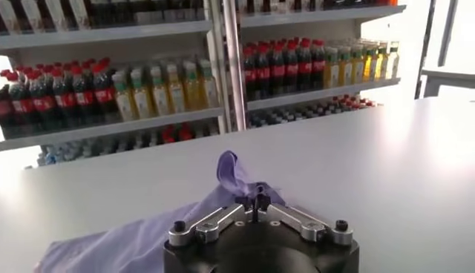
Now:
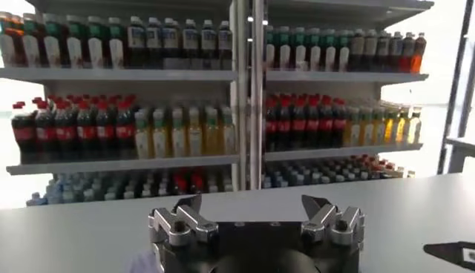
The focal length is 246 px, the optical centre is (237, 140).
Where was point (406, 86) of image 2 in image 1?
[384, 20]
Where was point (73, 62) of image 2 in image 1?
[34, 26]
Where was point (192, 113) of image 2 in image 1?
[170, 69]
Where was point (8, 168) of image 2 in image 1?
out of view
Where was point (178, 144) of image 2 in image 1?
[161, 102]
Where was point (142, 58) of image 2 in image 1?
[108, 15]
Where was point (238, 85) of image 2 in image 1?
[215, 35]
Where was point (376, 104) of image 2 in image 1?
[355, 43]
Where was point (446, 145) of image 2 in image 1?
[421, 77]
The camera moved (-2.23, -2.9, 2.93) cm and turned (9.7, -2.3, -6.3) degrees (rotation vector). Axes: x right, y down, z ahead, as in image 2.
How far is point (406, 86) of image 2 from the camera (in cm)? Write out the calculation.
Same point in image 1: (384, 20)
Lens distortion: small
Without the rotation = (384, 20) rotated by (-9.7, 2.3, 6.3) degrees = (398, 82)
Parallax in x = 398 - 406 = -8 px, too small to triangulate
Depth by eye ≈ 137.6 cm
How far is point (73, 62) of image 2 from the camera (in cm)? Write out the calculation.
Same point in image 1: (34, 26)
Lens distortion: small
Without the rotation = (34, 26) rotated by (-9.7, 2.3, 6.3) degrees = (73, 57)
Parallax in y = 57 - 62 = -5 px, too small to triangulate
Depth by eye ≈ 93.0 cm
